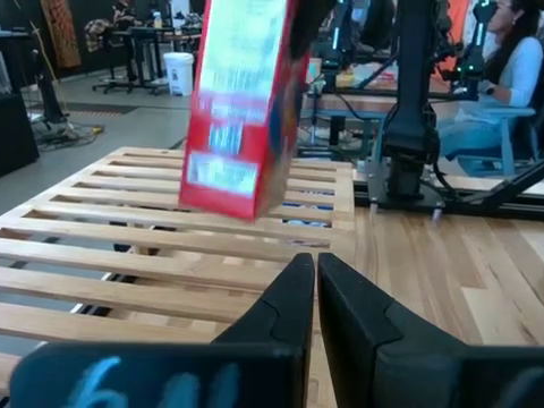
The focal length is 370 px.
front-most of the red box at <243, 108>, the slats at <146, 236>: red box
distance from camera to the spot at pixel <136, 66> (feet): 19.0
farther from viewpoint the spot at pixel <9, 197> vs the spot at pixel <489, 153>: spot at pixel <9, 197>
estimated depth of the spot at pixel <195, 141> (feet): 0.6
